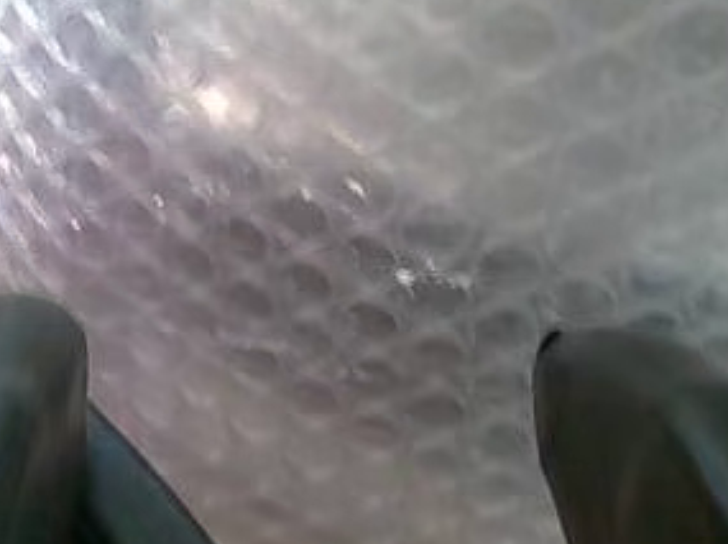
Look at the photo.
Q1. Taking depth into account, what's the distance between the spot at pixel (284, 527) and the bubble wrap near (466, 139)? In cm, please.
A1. About 7 centimetres apart.

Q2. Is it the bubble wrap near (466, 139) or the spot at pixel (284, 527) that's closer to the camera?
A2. I'd say the bubble wrap near (466, 139).

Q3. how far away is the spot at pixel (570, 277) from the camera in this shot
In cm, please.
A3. It's about 14 centimetres away.

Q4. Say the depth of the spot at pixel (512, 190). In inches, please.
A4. Roughly 5 inches from the viewpoint.

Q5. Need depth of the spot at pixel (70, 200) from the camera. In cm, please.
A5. The camera is 15 centimetres from the spot at pixel (70, 200).

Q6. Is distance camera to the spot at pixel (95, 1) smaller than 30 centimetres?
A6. yep

